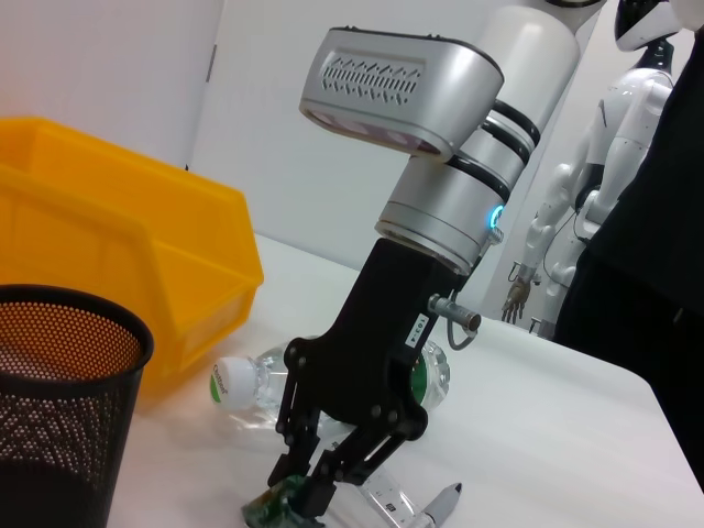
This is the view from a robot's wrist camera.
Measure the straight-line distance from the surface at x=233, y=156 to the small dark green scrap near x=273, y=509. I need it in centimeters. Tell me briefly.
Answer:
I'd say 56.1 centimetres.
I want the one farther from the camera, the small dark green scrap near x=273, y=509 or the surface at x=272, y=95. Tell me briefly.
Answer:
My answer is the surface at x=272, y=95.
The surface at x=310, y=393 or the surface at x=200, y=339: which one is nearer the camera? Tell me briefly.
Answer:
The surface at x=310, y=393.
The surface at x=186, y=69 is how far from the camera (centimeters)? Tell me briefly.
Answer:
Roughly 75.4 centimetres from the viewpoint.
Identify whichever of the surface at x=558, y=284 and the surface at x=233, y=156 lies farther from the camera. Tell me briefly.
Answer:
I'd go with the surface at x=558, y=284.
